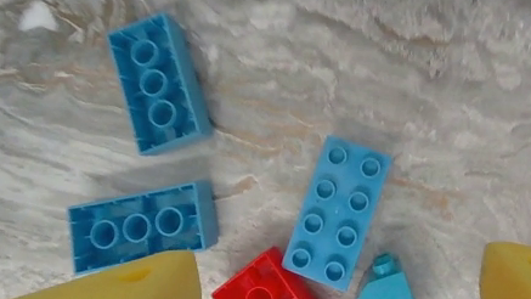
Would it be a mistake to describe the long light-blue brick at column 337, row 210 as being to the left of the separate blue brick at column 159, row 84 in this photo?
yes
If the image were flipped horizontally, which would be further left, the separate blue brick at column 159, row 84 or the long light-blue brick at column 337, row 210?
the long light-blue brick
Scrolling through this picture from its upper end, which of the separate blue brick at column 159, row 84 or the long light-blue brick at column 337, row 210 do you come across first?
the separate blue brick
